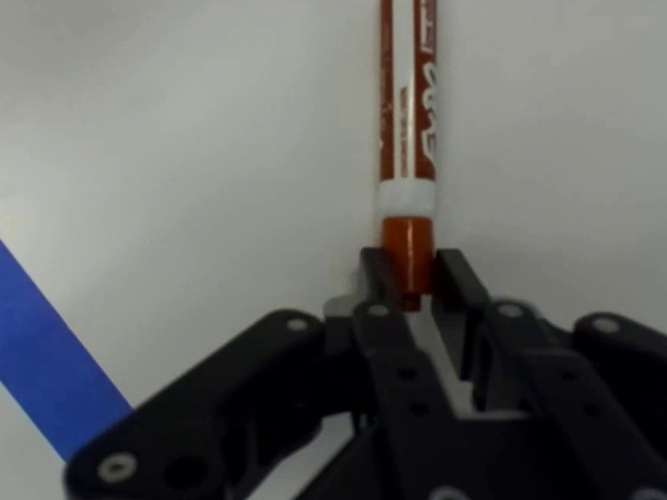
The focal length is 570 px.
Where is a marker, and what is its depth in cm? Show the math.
Position in the image: (410, 241)
Endpoints: (380, 125), (436, 125)
Span in pixels = 436 − 380 = 56 px
Actual span ≈ 1.7 cm
Depth = focal length × actual span ÷ span in pixels = 570 × 1.7 ÷ 56 = 17.3 cm
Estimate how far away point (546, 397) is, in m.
0.091
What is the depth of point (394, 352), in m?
0.104
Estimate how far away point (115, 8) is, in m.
0.179
